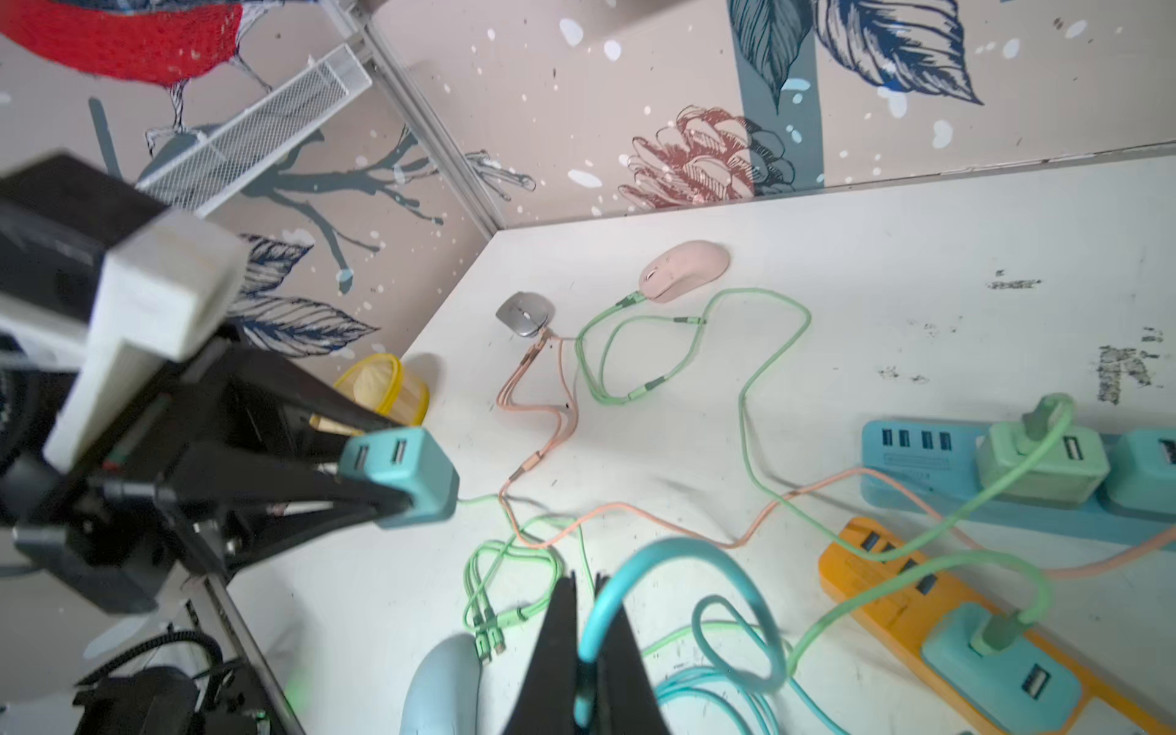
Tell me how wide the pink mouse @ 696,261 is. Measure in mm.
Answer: About 52 mm.
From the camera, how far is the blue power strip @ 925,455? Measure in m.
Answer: Estimated at 0.272 m.
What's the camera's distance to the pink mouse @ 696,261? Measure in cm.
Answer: The pink mouse @ 696,261 sits about 48.7 cm away.
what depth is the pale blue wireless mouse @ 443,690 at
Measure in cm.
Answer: 32.3 cm or so.
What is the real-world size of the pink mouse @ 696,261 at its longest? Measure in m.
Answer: Around 0.108 m, longest side.
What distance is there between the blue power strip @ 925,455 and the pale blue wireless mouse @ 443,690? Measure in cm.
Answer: Close to 38.6 cm.
